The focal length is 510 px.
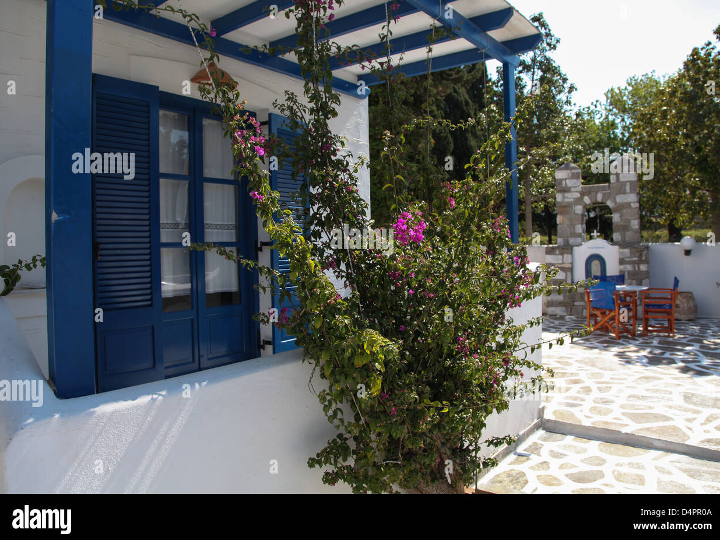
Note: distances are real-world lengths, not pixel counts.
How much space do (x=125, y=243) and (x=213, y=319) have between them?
968 mm

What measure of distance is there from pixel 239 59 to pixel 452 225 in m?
2.40

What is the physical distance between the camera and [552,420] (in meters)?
4.99

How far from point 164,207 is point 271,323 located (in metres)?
1.19

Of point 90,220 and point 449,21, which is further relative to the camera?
point 449,21

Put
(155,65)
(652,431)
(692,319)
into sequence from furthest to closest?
(692,319) → (652,431) → (155,65)

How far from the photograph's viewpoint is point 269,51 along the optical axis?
10.6 feet

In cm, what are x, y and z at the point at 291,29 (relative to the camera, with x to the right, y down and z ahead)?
(-56, -197, 416)

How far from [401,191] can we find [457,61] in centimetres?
244

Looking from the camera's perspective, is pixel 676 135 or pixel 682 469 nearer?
pixel 682 469

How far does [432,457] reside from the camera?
2819 mm

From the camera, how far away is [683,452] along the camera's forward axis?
4279 millimetres

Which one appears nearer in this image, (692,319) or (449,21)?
(449,21)

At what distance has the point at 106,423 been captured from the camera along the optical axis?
6.63ft

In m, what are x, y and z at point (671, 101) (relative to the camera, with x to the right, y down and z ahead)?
(7.48, -4.05, 12.20)

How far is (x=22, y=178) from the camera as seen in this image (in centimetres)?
296

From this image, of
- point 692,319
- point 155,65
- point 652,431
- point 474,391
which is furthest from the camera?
point 692,319

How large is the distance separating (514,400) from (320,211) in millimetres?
2608

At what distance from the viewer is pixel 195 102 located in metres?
3.88

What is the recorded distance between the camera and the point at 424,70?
16.7 feet

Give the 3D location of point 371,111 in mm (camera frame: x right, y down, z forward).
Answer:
(121, -1722, 5541)

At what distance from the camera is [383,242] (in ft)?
9.83

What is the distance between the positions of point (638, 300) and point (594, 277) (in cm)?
98
